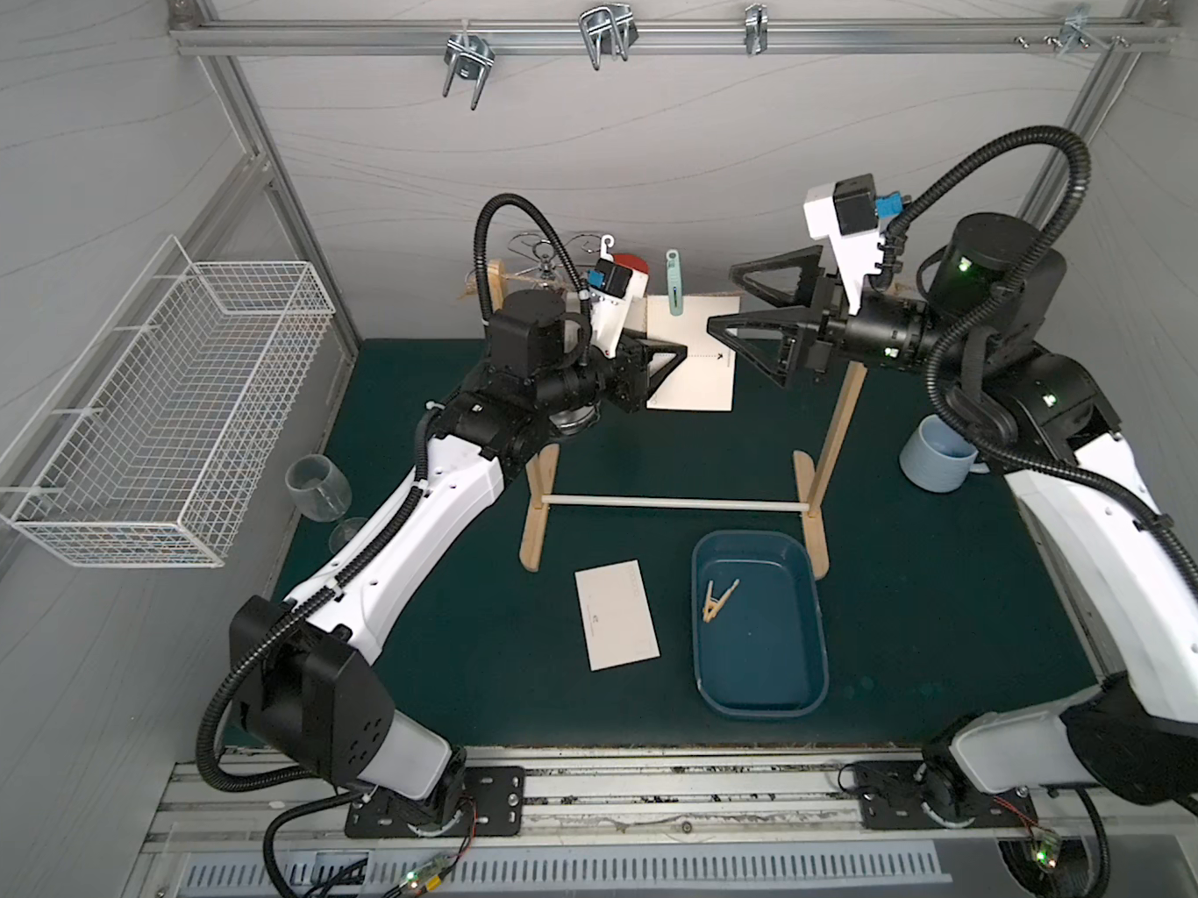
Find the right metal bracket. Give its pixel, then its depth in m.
(1076, 30), 0.786 m
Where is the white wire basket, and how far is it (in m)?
(190, 392), 0.736 m
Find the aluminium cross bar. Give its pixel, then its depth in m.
(1140, 34), 0.806 m
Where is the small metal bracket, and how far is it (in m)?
(757, 39), 0.796 m
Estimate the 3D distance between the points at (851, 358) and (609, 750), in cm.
58.5
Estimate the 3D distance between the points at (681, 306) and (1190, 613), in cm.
47.8
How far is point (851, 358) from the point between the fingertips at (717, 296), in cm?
11.9
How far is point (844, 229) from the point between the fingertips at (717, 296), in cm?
12.1
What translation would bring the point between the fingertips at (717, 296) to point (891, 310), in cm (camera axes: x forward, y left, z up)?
-5.3, -12.4, -1.9
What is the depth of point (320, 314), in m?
0.795
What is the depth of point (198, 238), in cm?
80.0
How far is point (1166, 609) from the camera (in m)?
0.397
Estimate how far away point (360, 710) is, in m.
0.430
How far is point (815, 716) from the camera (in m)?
0.768
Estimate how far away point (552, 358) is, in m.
0.588
